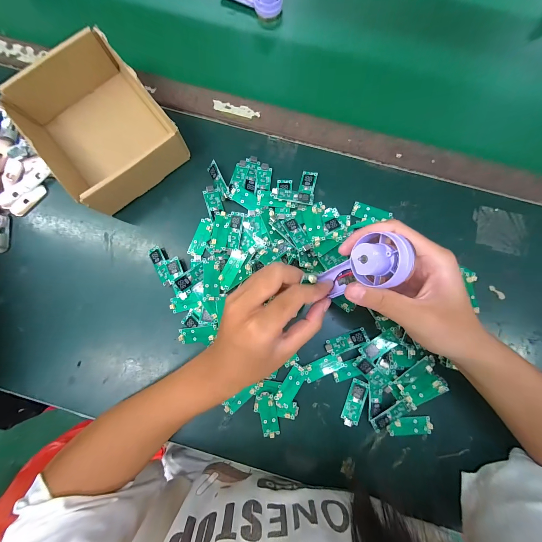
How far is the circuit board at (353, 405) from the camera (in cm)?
28.3
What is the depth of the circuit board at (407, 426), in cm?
27.9
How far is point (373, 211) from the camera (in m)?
0.302
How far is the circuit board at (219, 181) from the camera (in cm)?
30.7
